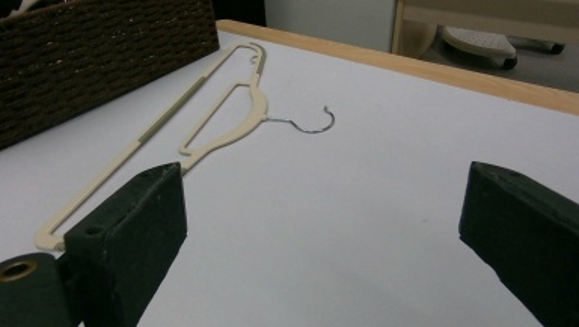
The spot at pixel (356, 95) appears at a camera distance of 40 cm.
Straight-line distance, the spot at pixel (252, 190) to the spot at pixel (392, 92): 22 cm.
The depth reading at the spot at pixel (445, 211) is 26 cm.
